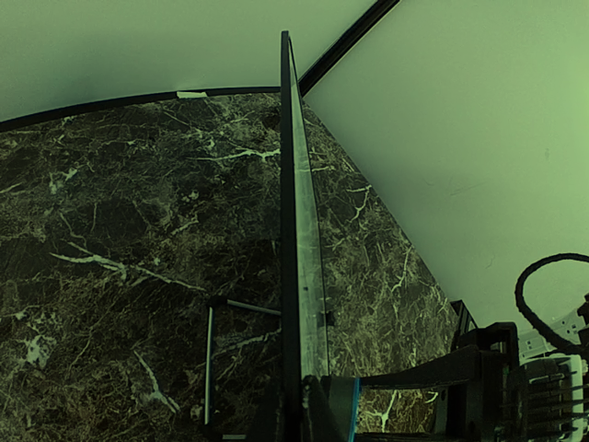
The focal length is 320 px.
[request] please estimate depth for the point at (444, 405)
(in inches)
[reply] 6.7 inches
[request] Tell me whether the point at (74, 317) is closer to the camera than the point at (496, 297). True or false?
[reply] True
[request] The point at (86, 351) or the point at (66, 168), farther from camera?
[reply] The point at (66, 168)
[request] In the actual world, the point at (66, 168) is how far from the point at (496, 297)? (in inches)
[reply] 37.0 inches
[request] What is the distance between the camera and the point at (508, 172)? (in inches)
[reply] 23.4 inches
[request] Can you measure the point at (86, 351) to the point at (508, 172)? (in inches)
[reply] 32.0 inches
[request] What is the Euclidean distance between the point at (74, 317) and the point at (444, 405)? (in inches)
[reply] 12.2 inches
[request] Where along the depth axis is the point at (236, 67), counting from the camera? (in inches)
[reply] 21.4 inches
